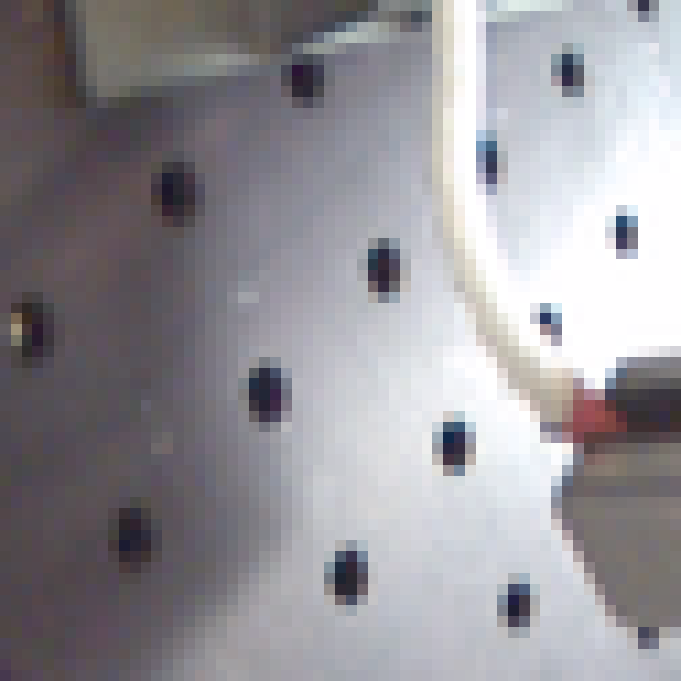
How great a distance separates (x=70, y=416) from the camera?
0.143m

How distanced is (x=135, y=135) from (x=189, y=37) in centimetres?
1.2

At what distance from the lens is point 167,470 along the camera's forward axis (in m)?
0.151

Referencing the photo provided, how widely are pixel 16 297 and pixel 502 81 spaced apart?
0.087 m

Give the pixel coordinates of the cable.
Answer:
[470, 167]

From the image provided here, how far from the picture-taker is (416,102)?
0.176m

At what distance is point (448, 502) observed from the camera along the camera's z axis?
0.179m

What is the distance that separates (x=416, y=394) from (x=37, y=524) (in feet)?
0.204

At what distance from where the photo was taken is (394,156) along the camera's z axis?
0.568ft

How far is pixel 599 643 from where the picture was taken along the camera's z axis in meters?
0.199

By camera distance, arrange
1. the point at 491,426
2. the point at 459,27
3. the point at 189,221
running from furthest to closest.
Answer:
the point at 491,426 > the point at 189,221 > the point at 459,27

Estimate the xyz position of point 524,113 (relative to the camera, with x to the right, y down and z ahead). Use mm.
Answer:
(31, -29, 190)

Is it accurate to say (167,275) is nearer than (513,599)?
Yes

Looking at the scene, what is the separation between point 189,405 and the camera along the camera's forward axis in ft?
0.502

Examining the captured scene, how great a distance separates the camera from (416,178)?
0.176m

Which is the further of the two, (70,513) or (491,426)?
(491,426)

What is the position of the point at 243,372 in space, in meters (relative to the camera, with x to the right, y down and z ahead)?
(-0.013, 0.003, 0.158)

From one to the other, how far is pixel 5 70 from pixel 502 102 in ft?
0.277
